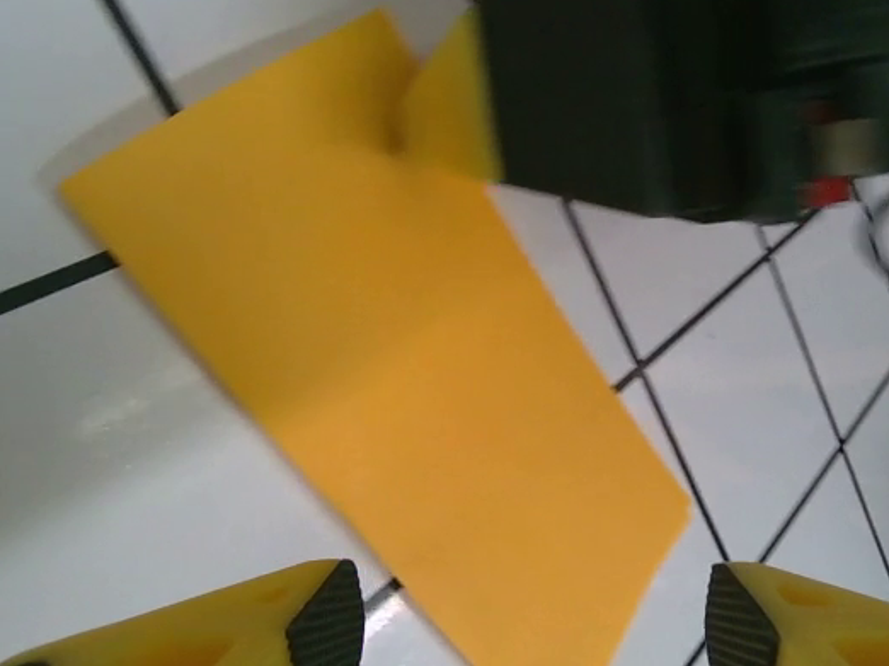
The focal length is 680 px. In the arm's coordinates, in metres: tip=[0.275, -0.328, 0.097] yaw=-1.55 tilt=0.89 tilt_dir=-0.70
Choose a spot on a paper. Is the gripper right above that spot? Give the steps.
Paper: at (348, 283)
Where the gripper would land: (302, 536)
Error right in the image ≈ 0.007 m
Error up in the image ≈ 0.063 m
Image right, in the arm's axes = (cos(yaw), sin(yaw)) = (cos(-1.55), sin(-1.55)) = (0.021, -1.000)
Image up, in the arm's axes = (-sin(yaw), cos(yaw)) = (1.000, 0.021)
Move = error right × image right + error up × image up = 0.007 × (0.021, -1.000) + 0.063 × (1.000, 0.021) = (0.063, -0.006) m
Goal = tip + move = (0.275, -0.328) + (0.063, -0.006) = (0.338, -0.334) m
Distance to move = √(0.063² + (-0.006)²) = 0.063 m
Lined up (within 0.02 m)? 0.063 ≥ 0.02, so no
